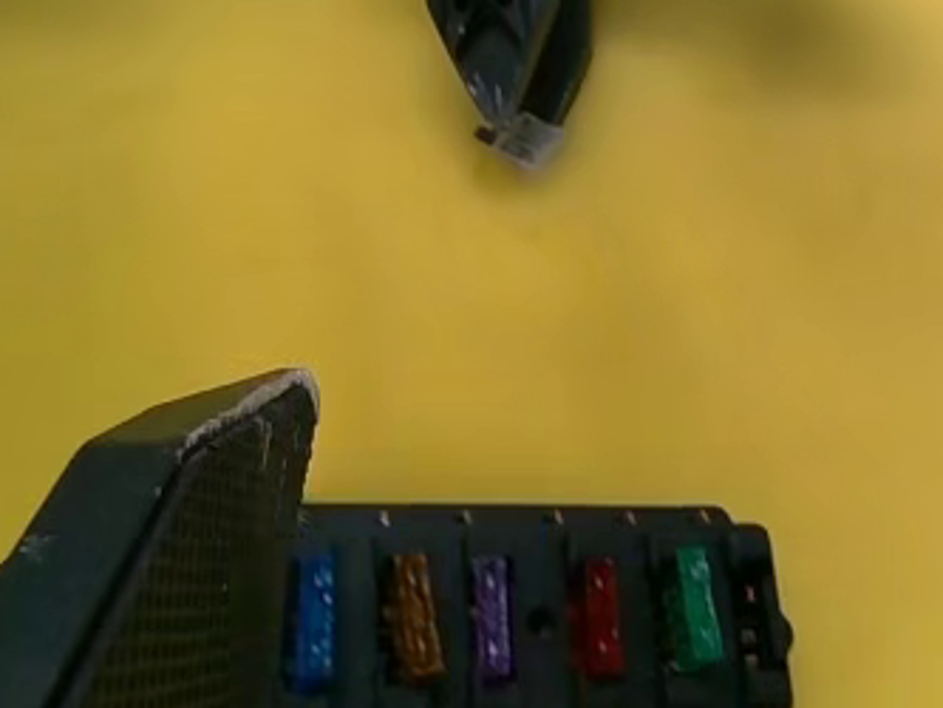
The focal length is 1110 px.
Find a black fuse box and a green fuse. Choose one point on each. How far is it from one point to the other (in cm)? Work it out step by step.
Black fuse box: pixel (474, 649), depth: about 17.6 cm
Green fuse: pixel (695, 621), depth: about 18.6 cm
Gap in the image plane: about 3.6 cm
Depth gap = 18.6 - 17.6 = 1.0 cm
Straight-line distance = sqrt(gap in the image plane^2 + depth gap^2) = sqrt(3.6^2 + 1.0^2) = 3.7 cm
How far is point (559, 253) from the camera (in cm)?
25.0
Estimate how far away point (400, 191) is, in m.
0.244
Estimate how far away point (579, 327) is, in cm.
24.3
